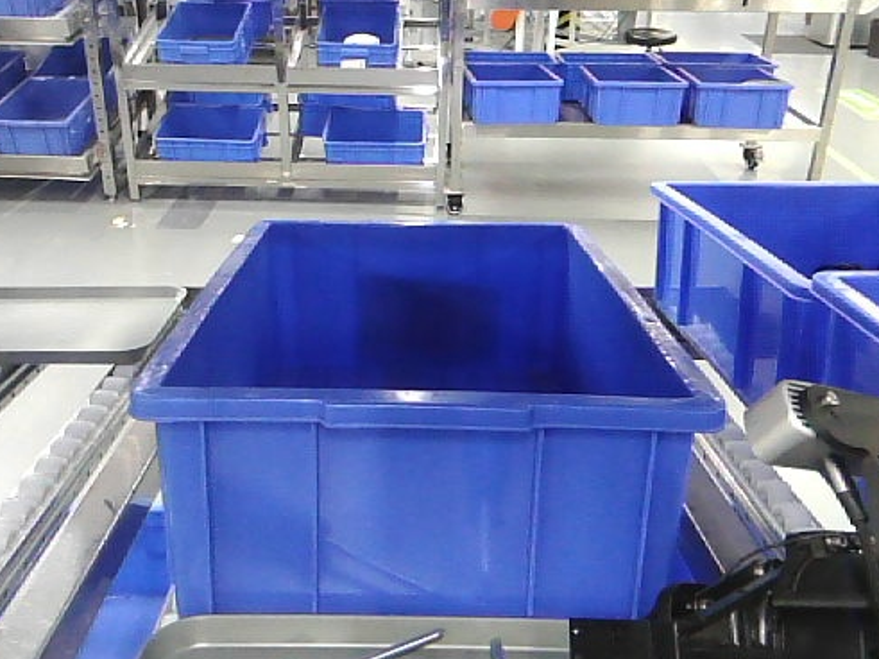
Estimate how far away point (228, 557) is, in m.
0.562
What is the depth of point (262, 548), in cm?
56.1
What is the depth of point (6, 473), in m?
2.094
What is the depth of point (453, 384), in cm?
96.1
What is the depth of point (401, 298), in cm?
97.9
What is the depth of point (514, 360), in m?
0.986
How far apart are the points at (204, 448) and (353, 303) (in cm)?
45.4
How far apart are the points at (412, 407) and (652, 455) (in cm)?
15.1
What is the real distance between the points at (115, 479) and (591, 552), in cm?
39.3
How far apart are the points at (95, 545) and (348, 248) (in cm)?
43.4
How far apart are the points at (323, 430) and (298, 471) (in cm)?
3.4
